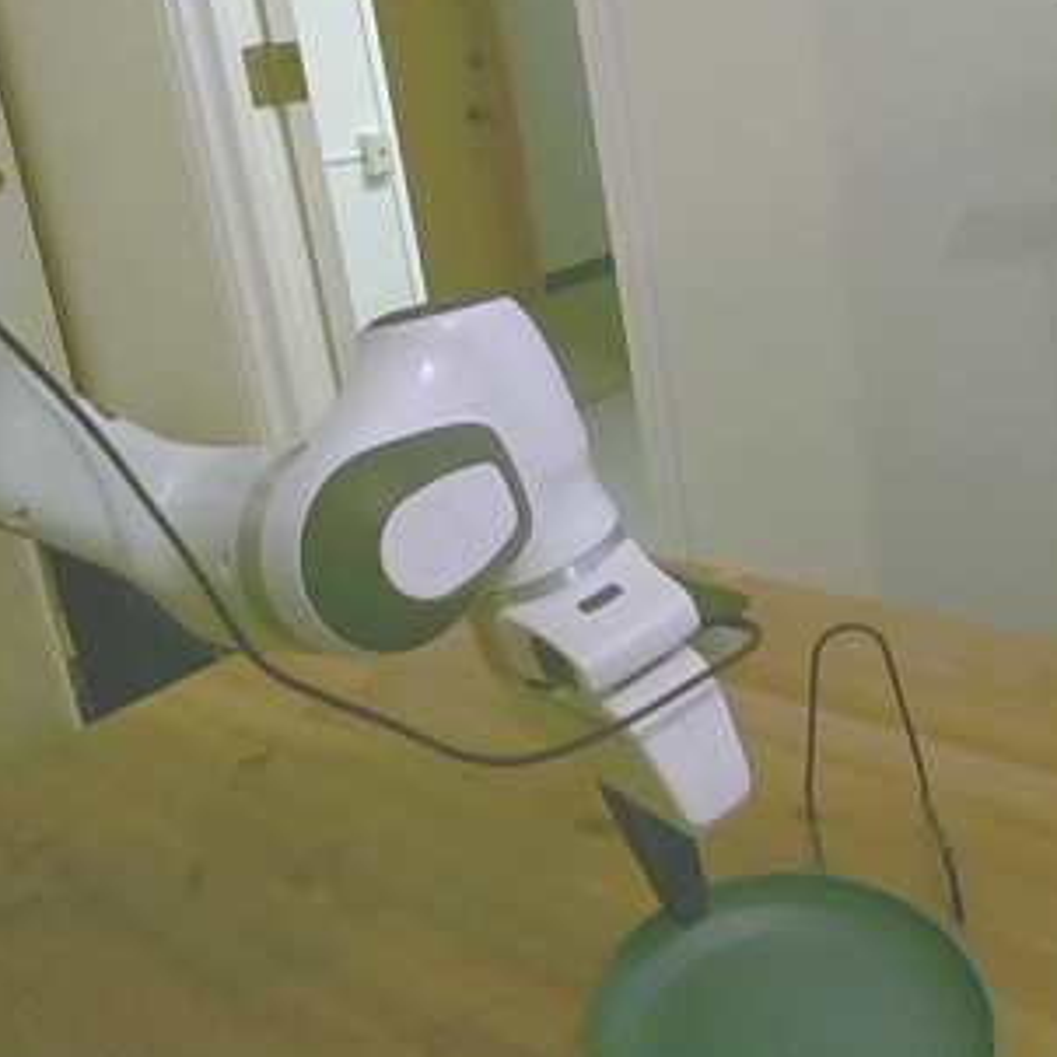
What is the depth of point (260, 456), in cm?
60.7
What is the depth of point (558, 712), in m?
0.696
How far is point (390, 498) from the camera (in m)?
0.545
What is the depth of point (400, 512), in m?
0.547
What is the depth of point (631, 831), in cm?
70.7
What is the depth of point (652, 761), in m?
0.594
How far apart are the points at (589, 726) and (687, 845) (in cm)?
9.3
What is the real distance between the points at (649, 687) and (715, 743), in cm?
4.0
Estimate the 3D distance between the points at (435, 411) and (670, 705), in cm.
16.5
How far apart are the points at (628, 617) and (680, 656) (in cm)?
3.0
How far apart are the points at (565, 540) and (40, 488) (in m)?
0.221
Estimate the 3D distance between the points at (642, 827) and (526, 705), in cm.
9.7
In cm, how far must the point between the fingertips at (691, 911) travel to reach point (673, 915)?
1.3
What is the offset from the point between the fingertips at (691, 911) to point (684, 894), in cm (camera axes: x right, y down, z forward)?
-0.3, -1.5, -1.6
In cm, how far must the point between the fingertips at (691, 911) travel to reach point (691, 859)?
3.8
